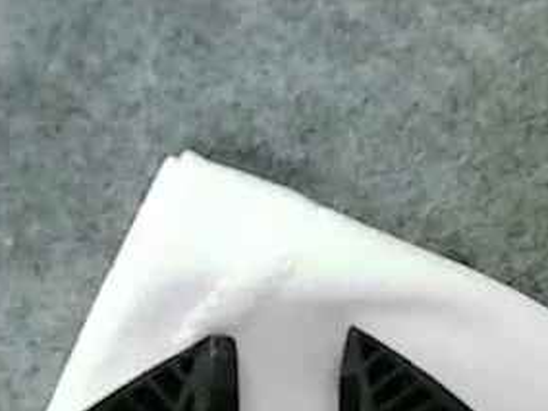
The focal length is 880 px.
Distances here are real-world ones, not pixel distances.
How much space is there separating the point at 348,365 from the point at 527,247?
31 millimetres

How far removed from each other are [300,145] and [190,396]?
0.04 m

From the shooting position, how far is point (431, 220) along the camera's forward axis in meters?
0.12

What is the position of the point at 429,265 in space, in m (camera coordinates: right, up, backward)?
(0.022, -0.008, -0.123)

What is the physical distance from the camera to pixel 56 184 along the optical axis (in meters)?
0.12

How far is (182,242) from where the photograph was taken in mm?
119

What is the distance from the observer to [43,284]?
0.12 metres

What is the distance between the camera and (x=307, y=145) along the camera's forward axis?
0.391ft

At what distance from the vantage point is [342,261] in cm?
12.1

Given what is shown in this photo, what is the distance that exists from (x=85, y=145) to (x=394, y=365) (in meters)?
0.05

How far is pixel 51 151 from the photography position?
11.5 cm

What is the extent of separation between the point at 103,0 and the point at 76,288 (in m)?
0.04

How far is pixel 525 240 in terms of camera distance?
0.409 ft

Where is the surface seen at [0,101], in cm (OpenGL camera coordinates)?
(-3.5, 1.3, -11.3)

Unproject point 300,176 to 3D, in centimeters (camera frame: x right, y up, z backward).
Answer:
(0.4, 0.4, -12.0)

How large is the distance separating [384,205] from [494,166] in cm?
1.6

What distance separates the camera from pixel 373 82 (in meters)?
0.12
